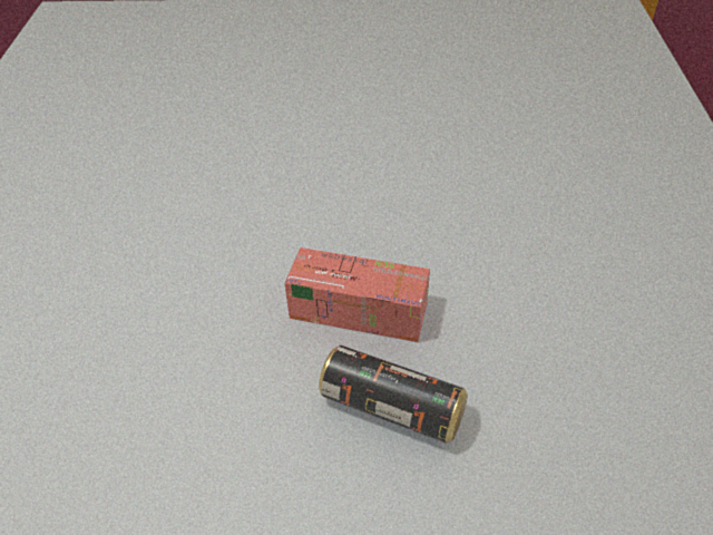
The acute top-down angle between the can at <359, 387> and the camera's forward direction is 65 deg.
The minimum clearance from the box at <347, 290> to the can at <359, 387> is 4.7 cm.
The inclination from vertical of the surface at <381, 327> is 0 deg.
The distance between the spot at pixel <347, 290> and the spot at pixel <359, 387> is 11.0 cm.
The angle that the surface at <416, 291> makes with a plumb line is 90 deg.
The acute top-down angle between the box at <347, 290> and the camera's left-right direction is 14 deg.
